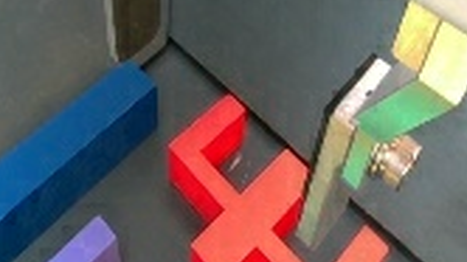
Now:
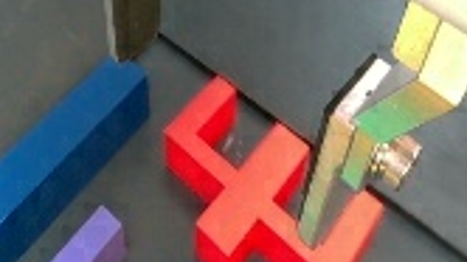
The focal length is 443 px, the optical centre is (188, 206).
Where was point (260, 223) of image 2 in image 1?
[257, 252]
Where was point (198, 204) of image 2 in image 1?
[198, 224]
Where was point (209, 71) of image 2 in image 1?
[223, 88]
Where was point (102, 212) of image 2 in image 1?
[98, 223]
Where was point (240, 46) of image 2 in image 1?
[255, 65]
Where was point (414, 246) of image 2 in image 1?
out of view
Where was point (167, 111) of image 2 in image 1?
[176, 124]
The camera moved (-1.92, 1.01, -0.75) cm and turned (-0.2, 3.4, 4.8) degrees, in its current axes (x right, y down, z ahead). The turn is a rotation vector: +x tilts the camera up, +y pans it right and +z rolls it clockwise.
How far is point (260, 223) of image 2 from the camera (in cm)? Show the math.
Match in image 1: (257, 252)
Lens distortion: small, but non-square pixels can throw off triangulation
Estimated depth: about 31.2 cm
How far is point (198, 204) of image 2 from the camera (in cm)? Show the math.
Match in image 1: (198, 224)
Lens distortion: small
Without the rotation = (198, 224) rotated by (0.2, -3.4, -4.8) degrees = (173, 223)
Disparity in x = 173 - 198 = -25 px
Pixels from centre = 173 - 188 = -15 px
Depth = (focal length * move right - pixels from centre * move ahead) / disparity = (443 * (-1.92) - (-15) * (-0.75)) / (-25) = (-850.56 - 11.25) / (-25) = -861.81 / (-25) = 34.5 cm
